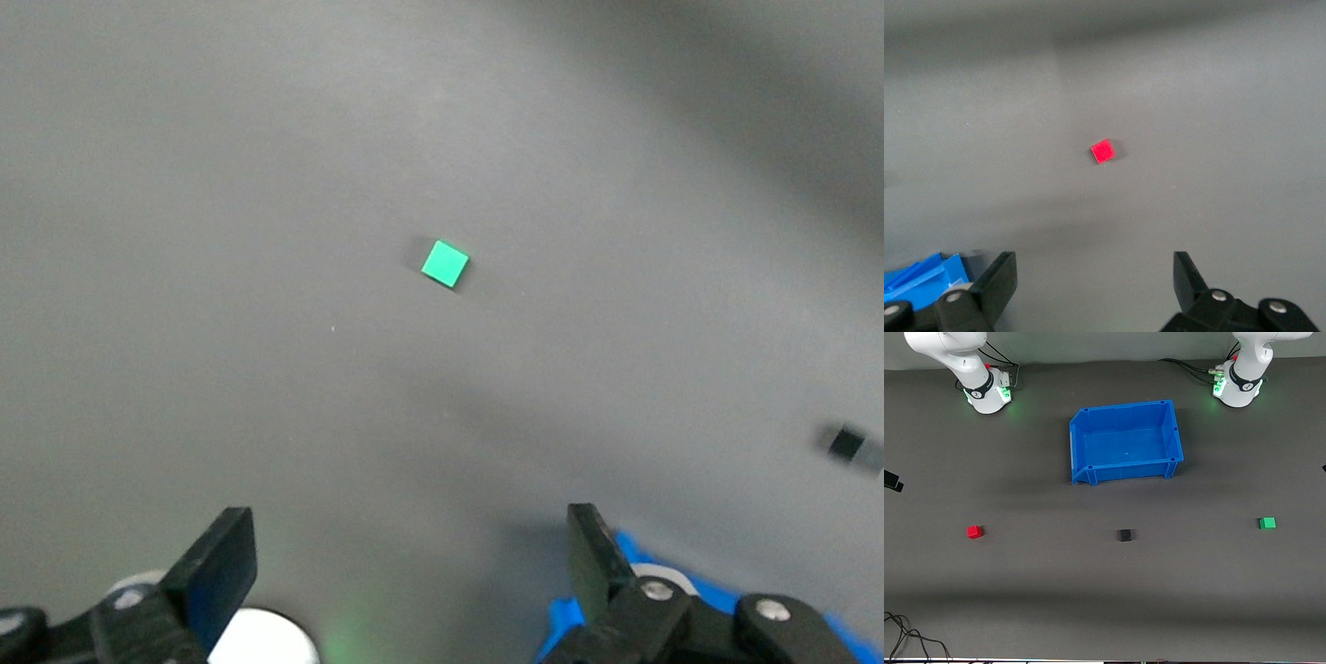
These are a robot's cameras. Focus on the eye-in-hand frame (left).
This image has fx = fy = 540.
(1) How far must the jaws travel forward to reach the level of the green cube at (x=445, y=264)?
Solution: 15.3 inches
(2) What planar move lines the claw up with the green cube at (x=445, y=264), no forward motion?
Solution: Right 0.3 inches and up 4.0 inches
